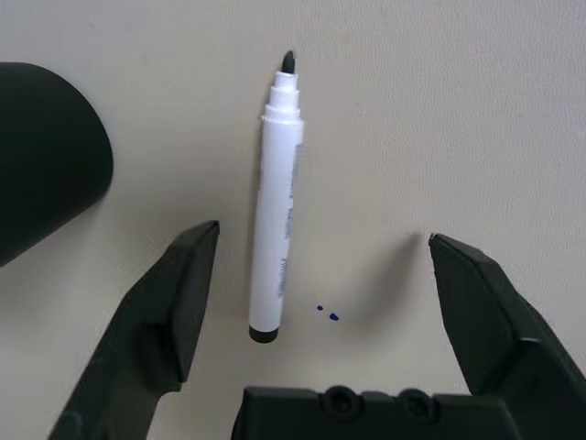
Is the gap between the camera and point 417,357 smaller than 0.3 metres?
Yes.
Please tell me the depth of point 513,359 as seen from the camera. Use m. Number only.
0.079
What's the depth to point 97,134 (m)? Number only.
0.139
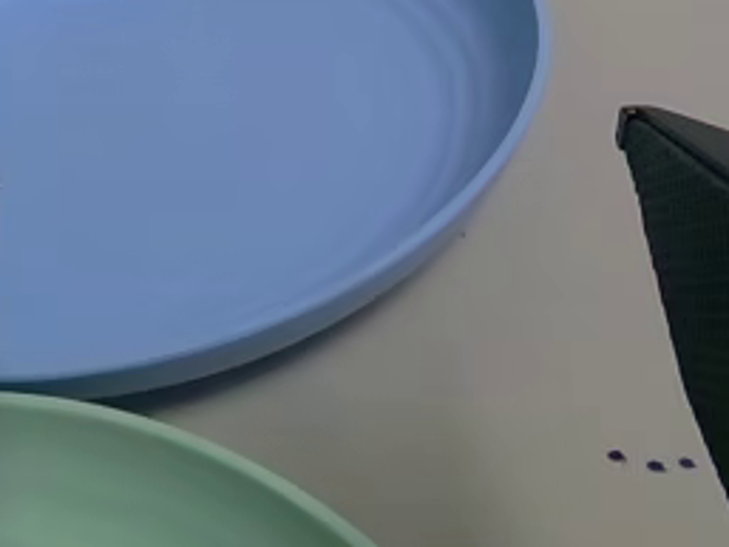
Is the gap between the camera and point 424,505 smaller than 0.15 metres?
No.
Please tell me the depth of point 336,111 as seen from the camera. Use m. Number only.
0.253
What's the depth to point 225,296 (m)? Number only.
0.218
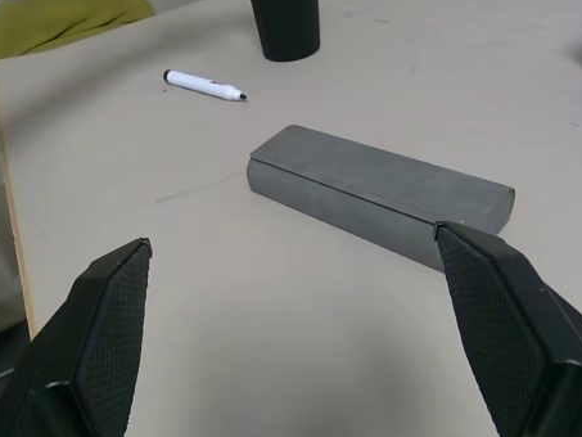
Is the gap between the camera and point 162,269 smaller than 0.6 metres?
Yes.
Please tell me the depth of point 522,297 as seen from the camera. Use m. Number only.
0.092
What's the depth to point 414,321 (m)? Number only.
0.253
